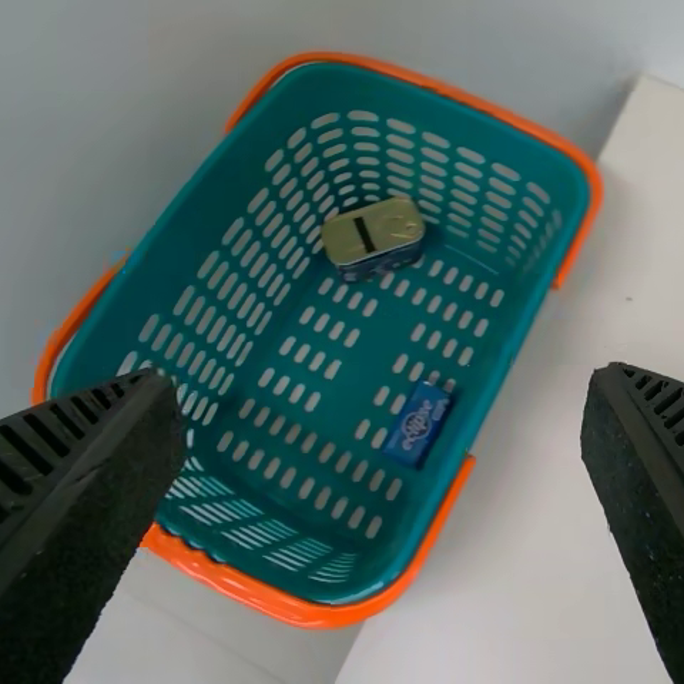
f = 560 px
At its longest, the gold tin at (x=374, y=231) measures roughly 103 mm.
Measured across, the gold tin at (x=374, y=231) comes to 67 mm.
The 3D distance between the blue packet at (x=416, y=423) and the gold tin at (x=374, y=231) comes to 195 mm.
